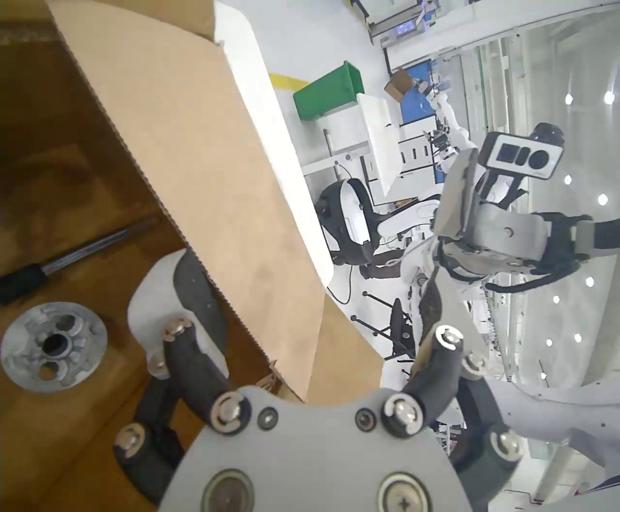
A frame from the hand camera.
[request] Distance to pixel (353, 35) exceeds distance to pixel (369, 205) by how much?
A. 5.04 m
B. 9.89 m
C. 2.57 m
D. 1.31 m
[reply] D
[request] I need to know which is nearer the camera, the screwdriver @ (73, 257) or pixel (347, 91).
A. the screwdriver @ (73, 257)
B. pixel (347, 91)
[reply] A
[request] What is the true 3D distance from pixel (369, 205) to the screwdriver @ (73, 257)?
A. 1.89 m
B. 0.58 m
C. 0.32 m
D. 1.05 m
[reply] A
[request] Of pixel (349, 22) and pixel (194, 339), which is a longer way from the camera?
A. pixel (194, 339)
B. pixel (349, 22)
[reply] B
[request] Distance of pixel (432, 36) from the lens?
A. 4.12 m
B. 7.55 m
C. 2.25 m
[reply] A
